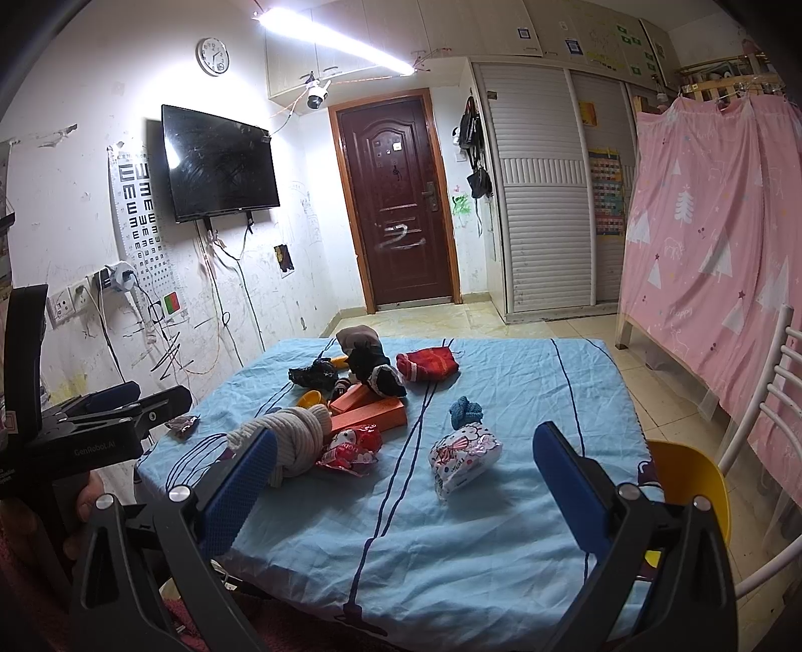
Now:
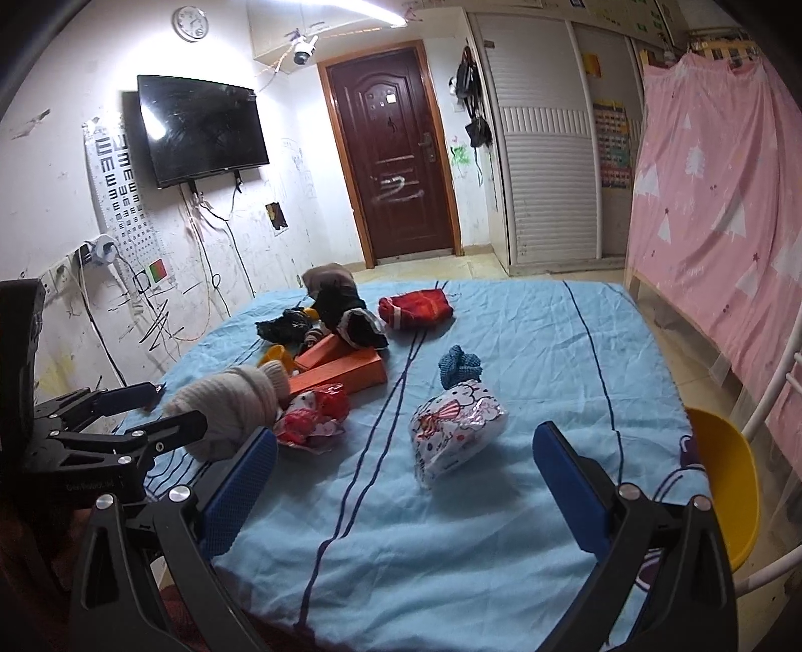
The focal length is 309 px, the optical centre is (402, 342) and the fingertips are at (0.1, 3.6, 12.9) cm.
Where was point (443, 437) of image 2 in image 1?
[457, 461]
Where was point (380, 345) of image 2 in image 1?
[401, 395]
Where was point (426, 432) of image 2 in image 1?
[443, 459]
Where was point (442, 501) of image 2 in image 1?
[455, 509]
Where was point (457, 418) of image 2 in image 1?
[467, 448]
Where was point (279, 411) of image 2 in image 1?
[323, 443]
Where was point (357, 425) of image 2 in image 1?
[386, 457]
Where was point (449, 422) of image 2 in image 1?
[461, 451]
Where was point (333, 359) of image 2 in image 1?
[363, 404]
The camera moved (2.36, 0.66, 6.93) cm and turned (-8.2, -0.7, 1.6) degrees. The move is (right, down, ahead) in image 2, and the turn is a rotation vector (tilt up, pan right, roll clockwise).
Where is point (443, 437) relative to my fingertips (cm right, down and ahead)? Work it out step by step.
Match in image 1: (457, 461)
Lens distortion: too large to triangulate
Depth by eye ≈ 15.7 cm
Right of the camera ≈ 2.2 cm
Down from the camera ≈ 5.0 cm
Offset = (right, down, depth) − fingertips = (2.2, 5.0, 15.7) − (0.1, 3.6, 12.9) = (2.1, 1.4, 2.8) cm
Between the fingers? no
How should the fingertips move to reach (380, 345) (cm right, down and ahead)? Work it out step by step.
Match in image 1: (401, 395)
Lens distortion: small
Corrected for the turn = (401, 395) rotated by (8.2, 0.7, -1.6) degrees = (406, 350)
Shift in x = 406 − 380 = 26 px
Pixels from centre = 406 − 402 = 4 px
Depth = (focal length × move right − pixels from centre × move ahead) / shift = (309 × 2.36 − 4 × 6.93) / 26 = (729.24 − 27.72) / 26 = 701.52 / 26 = 27.0 cm
Right of the camera = (x − centre x) × depth / focal length = (380 − 402) × 27.0 / 309 = -1.9 cm
Down from the camera = (y − centre y) × depth / focal length = (345 − 342) × 27.0 / 309 = 0.3 cm
Offset = (right, down, depth) − fingertips = (-1.9, 0.3, 27.0) − (0.1, 3.6, 12.9) = (-2.0, -3.3, 14.1) cm
Between the fingers? no
